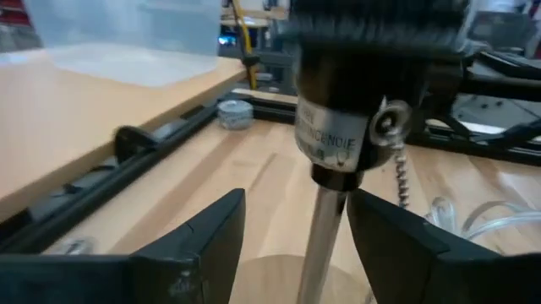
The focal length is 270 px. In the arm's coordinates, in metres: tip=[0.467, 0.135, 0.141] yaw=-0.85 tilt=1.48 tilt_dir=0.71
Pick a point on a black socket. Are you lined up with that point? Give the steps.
Black socket: pixel (372, 110)
Going straight down, the gripper lands at: (297, 201)
Error right in the picture ≈ 0.016 m
Error up in the picture ≈ -0.013 m (measured parallel to the ground, though from here the point appears above the landing spot)
Picture right, in the arm's axes = (cos(yaw), sin(yaw)) = (cos(-0.85), sin(-0.85)) = (0.660, -0.751)
Picture up, in the arm's axes = (-sin(yaw), cos(yaw)) = (0.751, 0.660)
Move = error right × picture right + error up × picture up = 0.016 × (0.660, -0.751) + (-0.013) × (0.751, 0.660) = (0.001, -0.021) m
New position = tip + move = (0.467, 0.135) + (0.001, -0.021) = (0.468, 0.114) m
Length of the move = √(0.001² + (-0.021)²) = 0.021 m
Lined up (within 0.02 m)? 0.021 ≥ 0.02, so no
